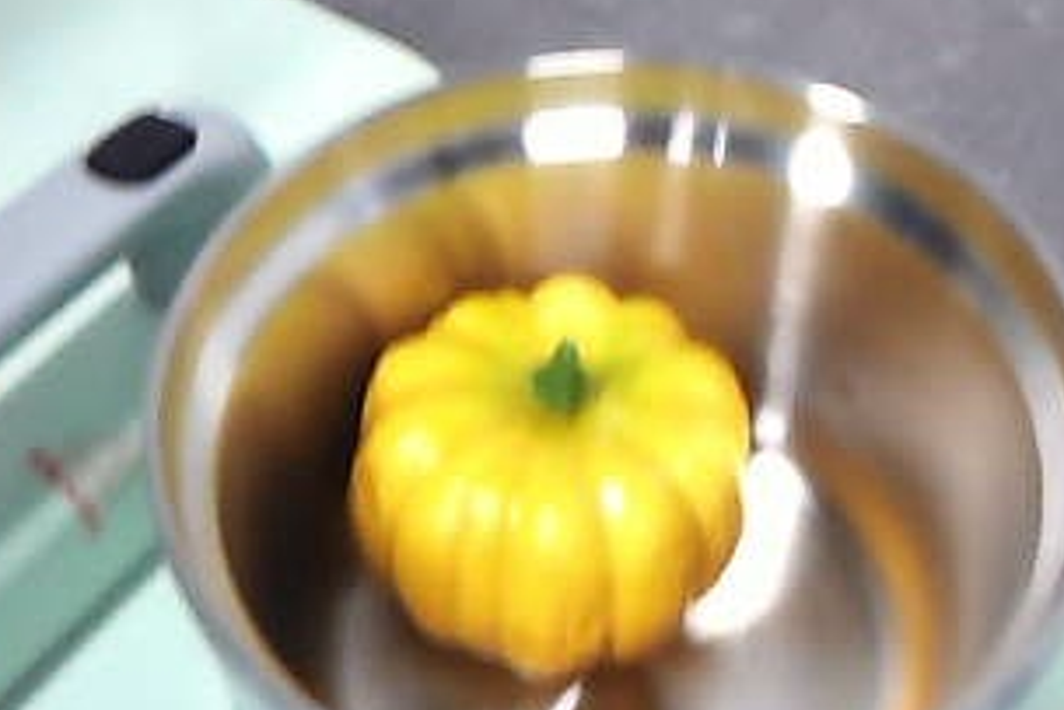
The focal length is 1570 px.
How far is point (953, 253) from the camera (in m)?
0.279
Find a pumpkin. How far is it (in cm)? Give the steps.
Pixel: (547, 466)
Edges: (514, 667), (588, 279)
Apparent size = √((588 − 514)² + (667 − 279)²) = 395 px
Physical size ≈ 7.9 cm
Depth = focal length × physical size ÷ apparent size = 1570 × 7.9 ÷ 395 = 31.4 cm
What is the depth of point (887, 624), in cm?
31.7
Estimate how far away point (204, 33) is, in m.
0.378
